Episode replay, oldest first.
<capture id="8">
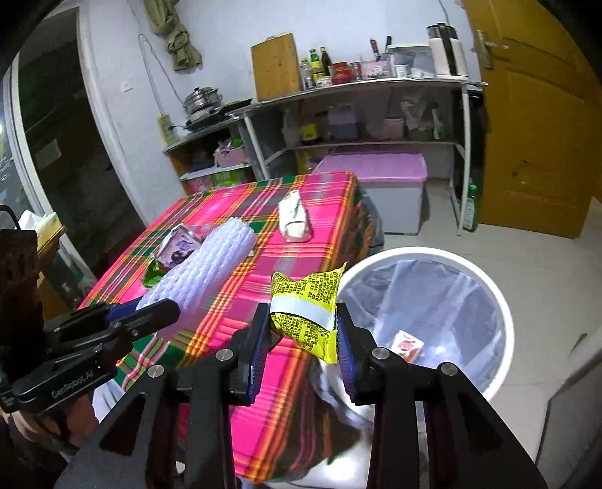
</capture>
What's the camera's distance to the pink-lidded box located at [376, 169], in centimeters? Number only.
94.9

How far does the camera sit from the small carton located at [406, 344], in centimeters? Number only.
32.0

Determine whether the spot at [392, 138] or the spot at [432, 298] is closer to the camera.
spot at [432, 298]

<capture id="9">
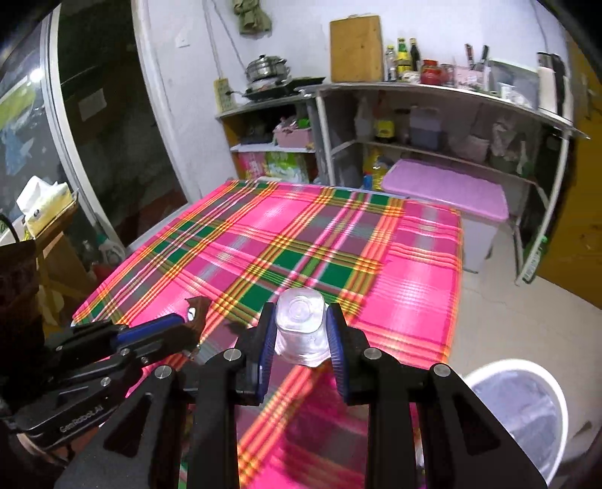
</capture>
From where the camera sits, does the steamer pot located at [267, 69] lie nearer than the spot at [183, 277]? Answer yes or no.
no

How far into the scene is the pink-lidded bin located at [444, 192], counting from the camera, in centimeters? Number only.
74.5

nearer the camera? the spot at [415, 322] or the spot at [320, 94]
spot at [415, 322]

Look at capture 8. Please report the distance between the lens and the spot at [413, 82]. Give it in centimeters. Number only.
63.1

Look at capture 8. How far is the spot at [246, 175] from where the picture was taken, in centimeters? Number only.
132.0

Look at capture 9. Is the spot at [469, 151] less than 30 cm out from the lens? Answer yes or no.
no

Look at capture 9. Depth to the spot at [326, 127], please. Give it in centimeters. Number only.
92.2

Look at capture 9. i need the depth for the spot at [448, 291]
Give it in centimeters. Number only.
23.2

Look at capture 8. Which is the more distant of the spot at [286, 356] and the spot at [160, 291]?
spot at [286, 356]

